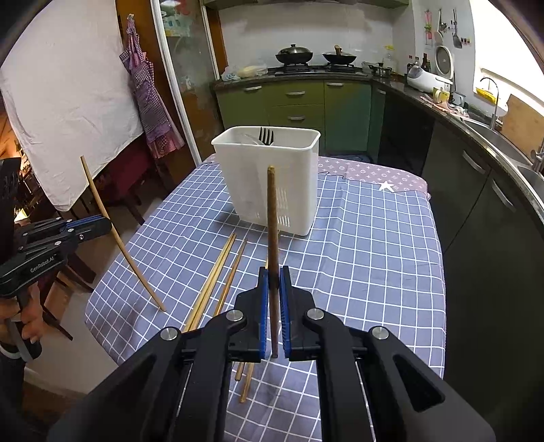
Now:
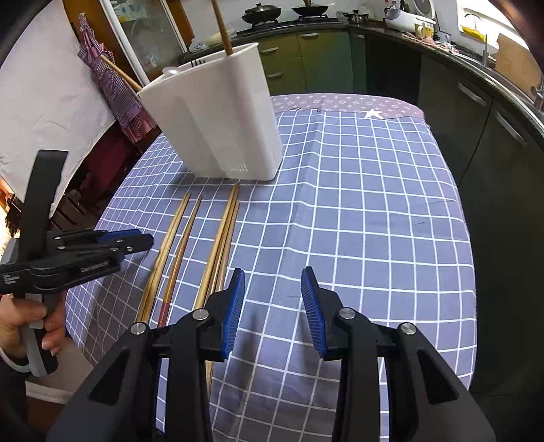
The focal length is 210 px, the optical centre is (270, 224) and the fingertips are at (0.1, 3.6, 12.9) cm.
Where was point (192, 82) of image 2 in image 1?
[268, 155]
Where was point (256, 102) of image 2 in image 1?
[311, 180]
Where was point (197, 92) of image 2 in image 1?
[269, 164]
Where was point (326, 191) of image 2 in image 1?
[345, 250]
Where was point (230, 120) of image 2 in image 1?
[288, 188]
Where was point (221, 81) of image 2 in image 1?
[292, 163]
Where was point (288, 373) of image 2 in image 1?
[304, 395]
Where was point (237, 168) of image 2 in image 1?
[281, 223]
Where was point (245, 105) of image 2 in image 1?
[304, 182]
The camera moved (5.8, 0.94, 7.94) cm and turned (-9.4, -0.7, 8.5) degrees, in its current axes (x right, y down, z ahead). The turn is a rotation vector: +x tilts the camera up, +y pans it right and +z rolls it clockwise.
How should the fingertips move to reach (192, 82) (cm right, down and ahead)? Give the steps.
Match in image 1: (268, 155)
Lens distortion: too large to triangulate
Estimated depth ≈ 15.0 cm
Right of the camera ≈ -7.2 cm
Down from the camera ≈ -13.1 cm
Offset = (right, down, depth) - fingertips = (-7.2, -13.1, 15.0) - (0.1, 3.6, 12.9) = (-7.3, -16.7, 2.1) cm
Is that point where the fingertips would close? no
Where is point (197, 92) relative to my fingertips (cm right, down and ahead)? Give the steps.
Match in image 1: (269, 164)
Lens distortion: too large to triangulate
Estimated depth ≈ 16.1 cm
Right of the camera ≈ -6.9 cm
Down from the camera ≈ -12.5 cm
Offset = (right, down, depth) - fingertips = (-6.9, -12.5, 16.1) - (0.1, 3.6, 12.9) = (-7.0, -16.1, 3.2) cm
Is that point where the fingertips would close? no
